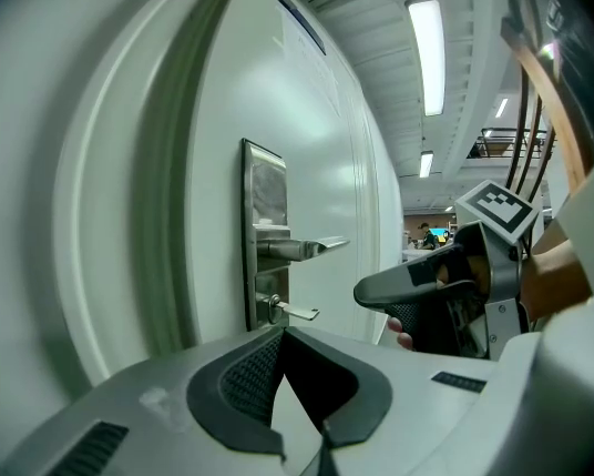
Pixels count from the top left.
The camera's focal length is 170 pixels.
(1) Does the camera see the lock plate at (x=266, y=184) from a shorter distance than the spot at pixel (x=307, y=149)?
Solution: Yes.
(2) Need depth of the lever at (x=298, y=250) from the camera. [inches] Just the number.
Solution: 6.4
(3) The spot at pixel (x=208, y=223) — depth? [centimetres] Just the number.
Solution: 13.9
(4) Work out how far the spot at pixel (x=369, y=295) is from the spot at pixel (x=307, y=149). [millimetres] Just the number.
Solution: 270
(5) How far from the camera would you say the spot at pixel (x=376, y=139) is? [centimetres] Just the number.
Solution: 118.7
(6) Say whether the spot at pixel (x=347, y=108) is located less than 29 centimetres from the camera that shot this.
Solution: No.
